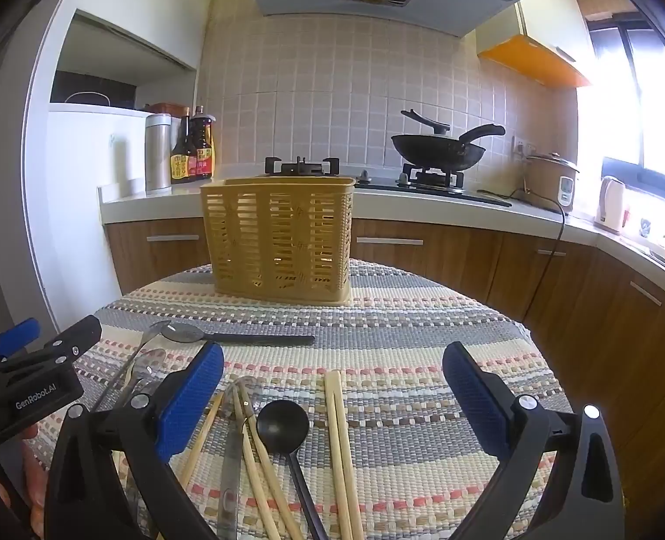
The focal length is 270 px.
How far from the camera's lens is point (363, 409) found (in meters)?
0.191

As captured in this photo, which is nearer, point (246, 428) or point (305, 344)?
point (246, 428)

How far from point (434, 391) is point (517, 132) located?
1.366 m

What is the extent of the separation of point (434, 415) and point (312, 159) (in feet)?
3.366

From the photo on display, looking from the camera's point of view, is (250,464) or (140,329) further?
(140,329)

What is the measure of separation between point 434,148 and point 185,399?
2.593 ft

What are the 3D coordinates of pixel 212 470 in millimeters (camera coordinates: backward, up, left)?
(-131, -136, 82)

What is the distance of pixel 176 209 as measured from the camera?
489mm

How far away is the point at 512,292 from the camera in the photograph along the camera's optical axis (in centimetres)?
62.8

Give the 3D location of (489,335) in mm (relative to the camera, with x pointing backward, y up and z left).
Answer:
(-269, -76, -184)

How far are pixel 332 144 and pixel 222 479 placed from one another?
3.574ft

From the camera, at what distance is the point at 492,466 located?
0.129 meters

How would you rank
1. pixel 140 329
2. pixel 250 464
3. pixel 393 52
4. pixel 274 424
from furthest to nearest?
pixel 393 52 → pixel 140 329 → pixel 274 424 → pixel 250 464

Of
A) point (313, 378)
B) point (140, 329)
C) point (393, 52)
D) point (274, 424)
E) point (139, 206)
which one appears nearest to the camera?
point (274, 424)

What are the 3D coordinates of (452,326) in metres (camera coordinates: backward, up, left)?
(-0.287, -0.066, -0.140)

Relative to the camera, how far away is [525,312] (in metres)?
0.662

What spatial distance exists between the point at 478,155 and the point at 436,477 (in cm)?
82.6

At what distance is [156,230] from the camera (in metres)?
0.510

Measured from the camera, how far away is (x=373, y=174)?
1.037 meters

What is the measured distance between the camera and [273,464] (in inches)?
5.64

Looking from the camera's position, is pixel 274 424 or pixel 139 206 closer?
pixel 274 424

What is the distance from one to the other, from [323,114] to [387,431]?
107.9 cm

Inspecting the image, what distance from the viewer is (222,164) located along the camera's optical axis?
3.300 feet
